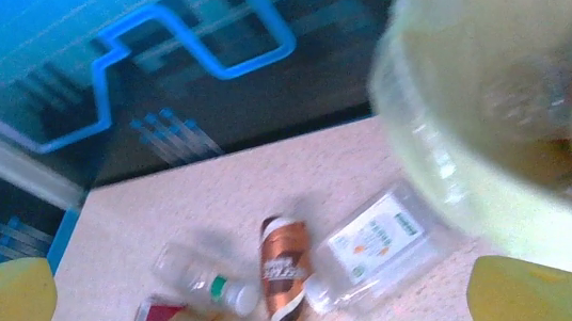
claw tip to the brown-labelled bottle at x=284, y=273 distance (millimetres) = 400
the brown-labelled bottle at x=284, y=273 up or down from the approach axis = down
